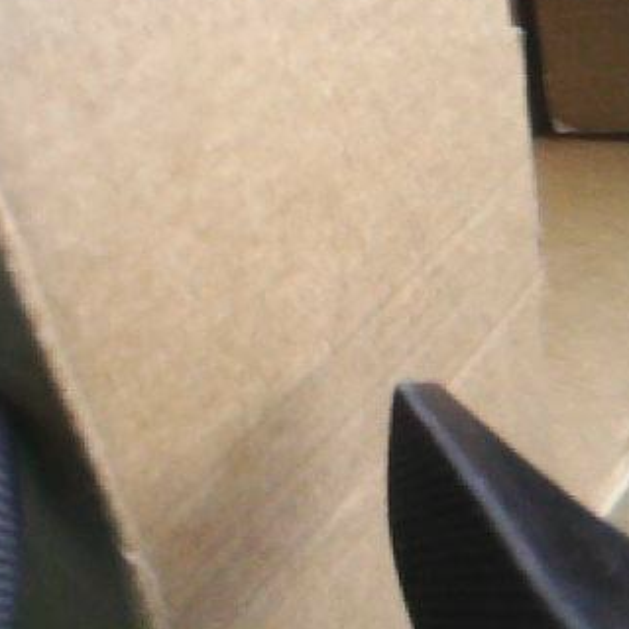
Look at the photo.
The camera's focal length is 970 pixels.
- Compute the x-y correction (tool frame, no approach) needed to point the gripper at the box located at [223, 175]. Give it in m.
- Right: 0.002 metres, up: 0.033 metres
